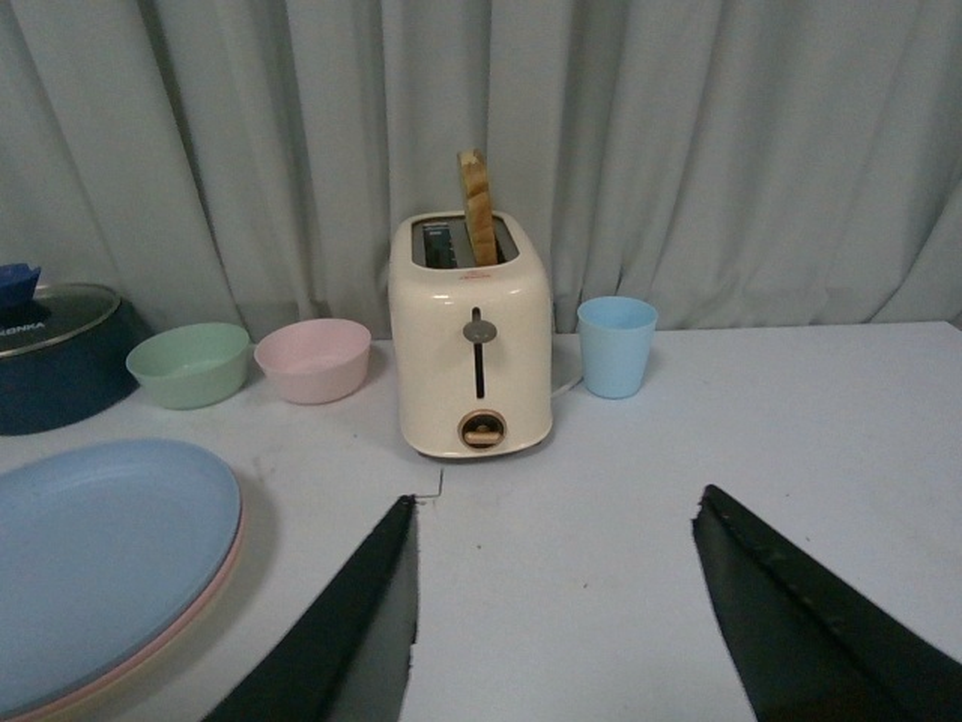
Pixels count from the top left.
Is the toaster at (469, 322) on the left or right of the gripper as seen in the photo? Confirmed: left.
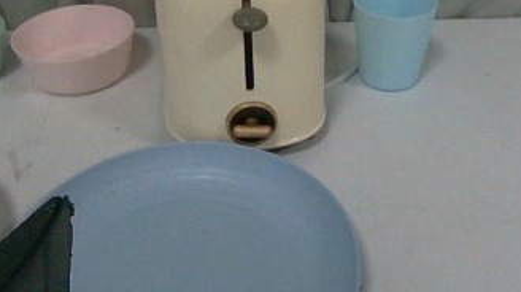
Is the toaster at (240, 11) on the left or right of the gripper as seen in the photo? Confirmed: left.
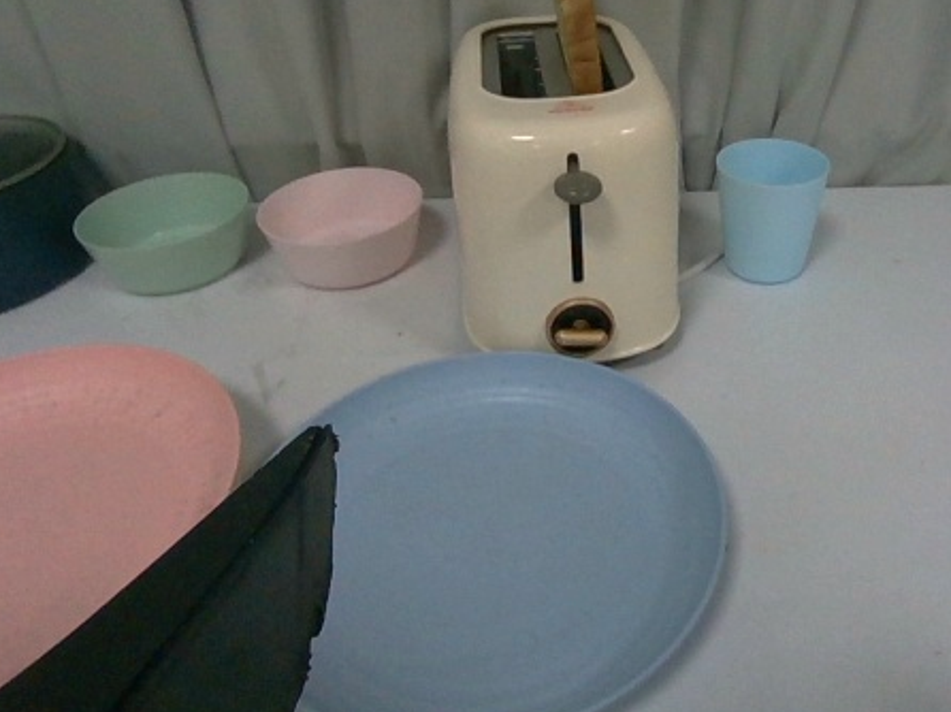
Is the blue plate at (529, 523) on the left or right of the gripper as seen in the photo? Confirmed: left.
